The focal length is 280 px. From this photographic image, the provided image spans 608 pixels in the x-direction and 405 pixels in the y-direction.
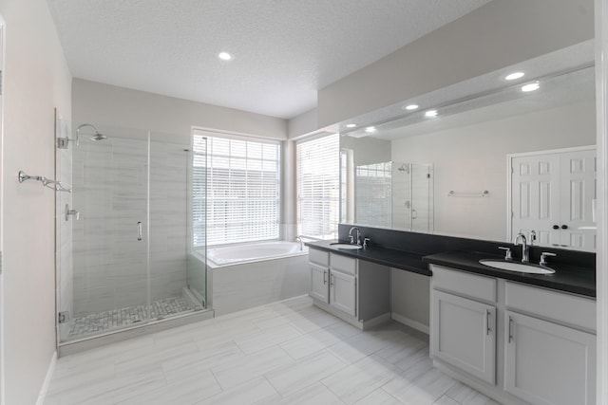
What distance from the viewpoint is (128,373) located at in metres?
2.23

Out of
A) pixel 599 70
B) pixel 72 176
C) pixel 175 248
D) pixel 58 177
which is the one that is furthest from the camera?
pixel 175 248

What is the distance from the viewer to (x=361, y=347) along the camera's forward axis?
2.59 m

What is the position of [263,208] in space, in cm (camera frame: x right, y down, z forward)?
(-69, 10, 484)

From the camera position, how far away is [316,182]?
4.62 metres

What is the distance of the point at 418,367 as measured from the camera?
7.47 feet

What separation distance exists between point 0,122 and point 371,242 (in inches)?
125

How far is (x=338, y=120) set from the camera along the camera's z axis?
3.26 m

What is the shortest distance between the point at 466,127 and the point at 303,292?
9.27 feet

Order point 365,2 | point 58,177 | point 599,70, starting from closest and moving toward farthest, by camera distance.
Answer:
point 599,70 → point 365,2 → point 58,177

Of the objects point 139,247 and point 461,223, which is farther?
point 139,247

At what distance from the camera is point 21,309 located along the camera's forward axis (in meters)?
1.56

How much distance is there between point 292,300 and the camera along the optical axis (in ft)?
12.4

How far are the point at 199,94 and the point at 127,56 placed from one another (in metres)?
1.05

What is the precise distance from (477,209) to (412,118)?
1106 mm

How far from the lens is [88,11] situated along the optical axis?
6.88 feet

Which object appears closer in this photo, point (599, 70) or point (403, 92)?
point (599, 70)

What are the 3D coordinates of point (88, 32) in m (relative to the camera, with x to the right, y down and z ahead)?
(-1.79, -1.42, 2.35)

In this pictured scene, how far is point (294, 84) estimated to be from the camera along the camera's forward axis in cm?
339

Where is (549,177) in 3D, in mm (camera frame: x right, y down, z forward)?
(1753, -176, 2010)

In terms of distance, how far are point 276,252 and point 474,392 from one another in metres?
3.19

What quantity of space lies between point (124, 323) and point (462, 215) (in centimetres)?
350

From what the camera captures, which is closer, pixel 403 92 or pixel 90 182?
pixel 403 92
